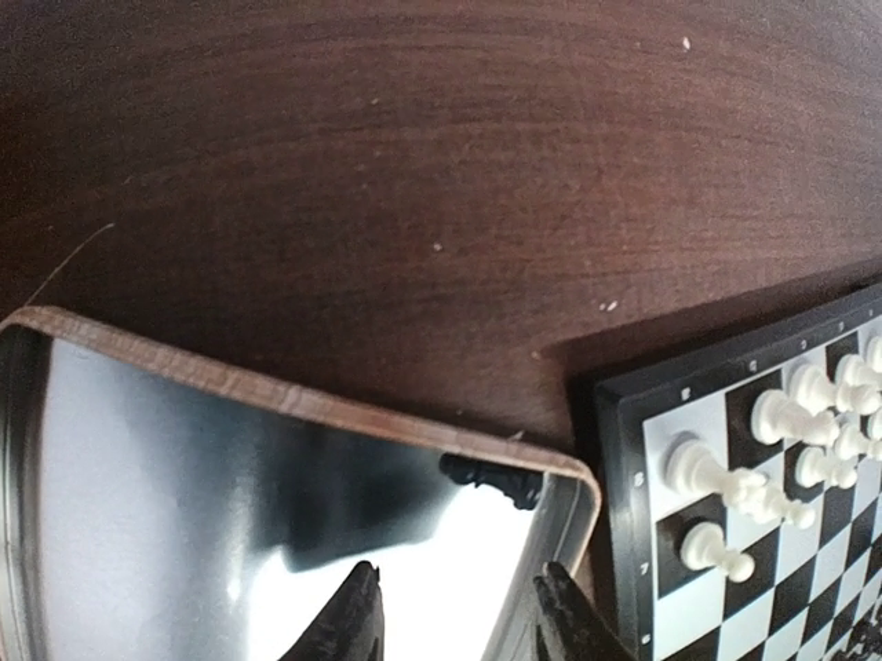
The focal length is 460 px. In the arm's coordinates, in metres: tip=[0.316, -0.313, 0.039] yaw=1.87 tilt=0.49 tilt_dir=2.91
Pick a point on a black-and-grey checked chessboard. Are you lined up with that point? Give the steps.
Black-and-grey checked chessboard: at (813, 585)
Where the gripper would land: (431, 533)
Gap right in the picture: about 0.177 m
Gap up in the picture: about -0.061 m
Picture right, in the arm's axes = (cos(yaw), sin(yaw)) = (cos(1.87), sin(1.87)) = (-0.295, 0.956)
Picture up, in the arm's axes = (-sin(yaw), cos(yaw)) = (-0.956, -0.295)
Move = gap right * picture right + gap up * picture up = 0.177 * (-0.295, 0.956) + (-0.061) * (-0.956, -0.295) = (0.006, 0.187) m
New position = tip + move = (0.316, -0.313) + (0.006, 0.187) = (0.322, -0.126) m
Distance to move = sqrt(0.006^2 + 0.187^2) = 0.187 m
Lined up (within 0.02 m)? 0.187 >= 0.02, so no
